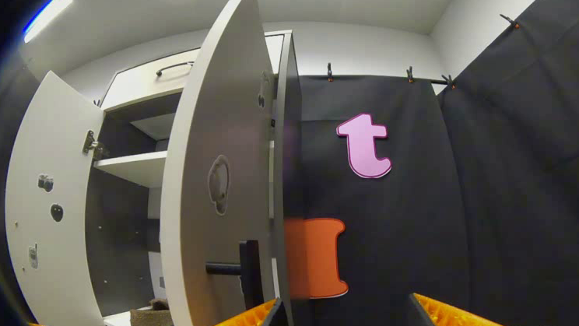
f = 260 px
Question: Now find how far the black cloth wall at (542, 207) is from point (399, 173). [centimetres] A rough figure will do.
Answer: approx. 52 centimetres

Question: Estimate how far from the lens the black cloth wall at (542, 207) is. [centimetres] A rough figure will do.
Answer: approx. 42 centimetres

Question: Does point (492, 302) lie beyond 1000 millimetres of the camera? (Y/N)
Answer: N

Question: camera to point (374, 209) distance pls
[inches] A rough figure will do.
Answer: approx. 29 inches

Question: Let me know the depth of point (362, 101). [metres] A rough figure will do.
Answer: approx. 0.92 metres

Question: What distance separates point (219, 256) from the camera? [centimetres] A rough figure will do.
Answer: approx. 18 centimetres

